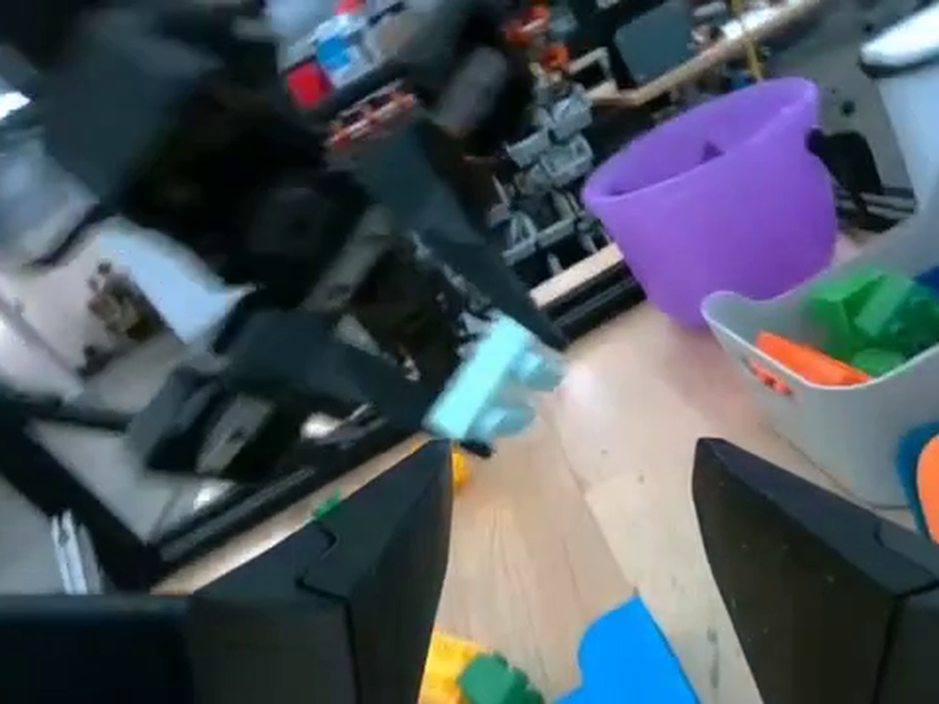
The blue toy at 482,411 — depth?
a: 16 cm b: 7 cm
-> a
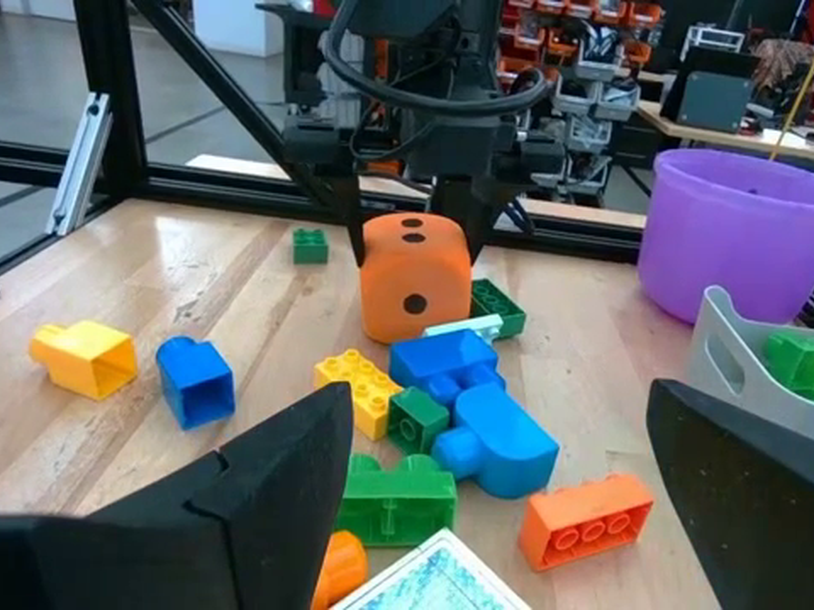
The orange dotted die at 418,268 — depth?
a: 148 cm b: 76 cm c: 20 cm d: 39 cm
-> d
